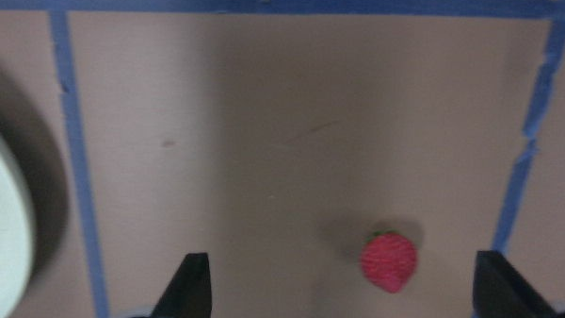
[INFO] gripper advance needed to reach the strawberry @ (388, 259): 86 millimeters
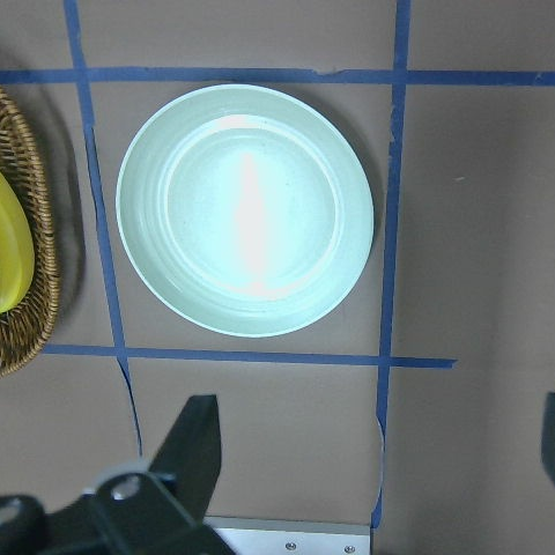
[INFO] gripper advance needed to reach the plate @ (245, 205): 278 millimeters
